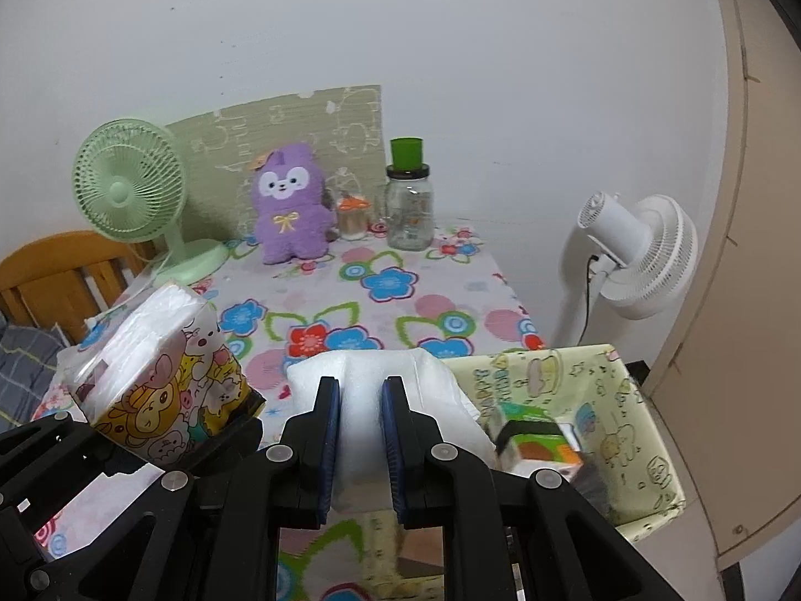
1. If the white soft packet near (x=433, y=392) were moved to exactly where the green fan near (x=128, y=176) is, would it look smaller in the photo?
yes
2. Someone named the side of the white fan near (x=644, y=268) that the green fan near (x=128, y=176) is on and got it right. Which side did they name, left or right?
left
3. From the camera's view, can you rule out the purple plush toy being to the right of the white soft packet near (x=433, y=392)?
yes
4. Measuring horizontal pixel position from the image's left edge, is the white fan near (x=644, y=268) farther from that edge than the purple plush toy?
yes
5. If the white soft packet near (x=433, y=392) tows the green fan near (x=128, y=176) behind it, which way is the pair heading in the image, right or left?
right
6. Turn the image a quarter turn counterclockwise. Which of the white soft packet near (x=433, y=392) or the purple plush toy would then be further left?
the purple plush toy
